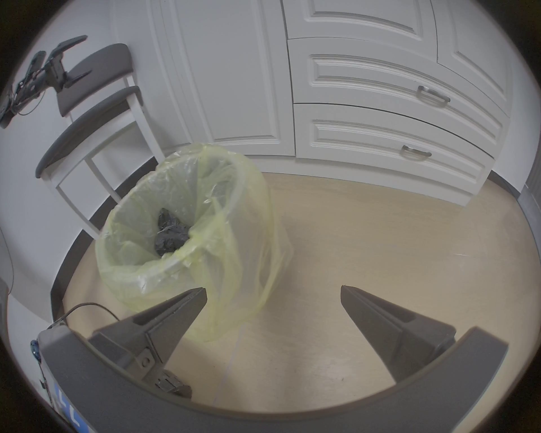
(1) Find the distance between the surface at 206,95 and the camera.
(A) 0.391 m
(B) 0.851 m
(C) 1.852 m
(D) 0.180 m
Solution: A
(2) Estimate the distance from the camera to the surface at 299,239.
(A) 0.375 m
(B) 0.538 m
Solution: A
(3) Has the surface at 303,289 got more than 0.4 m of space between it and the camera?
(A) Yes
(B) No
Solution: B
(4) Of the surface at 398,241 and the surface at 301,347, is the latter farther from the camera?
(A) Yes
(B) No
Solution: B
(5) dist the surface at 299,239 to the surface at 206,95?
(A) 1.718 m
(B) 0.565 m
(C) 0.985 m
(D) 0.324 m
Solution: B
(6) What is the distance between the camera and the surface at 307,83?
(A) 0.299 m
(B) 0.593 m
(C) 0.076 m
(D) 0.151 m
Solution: A
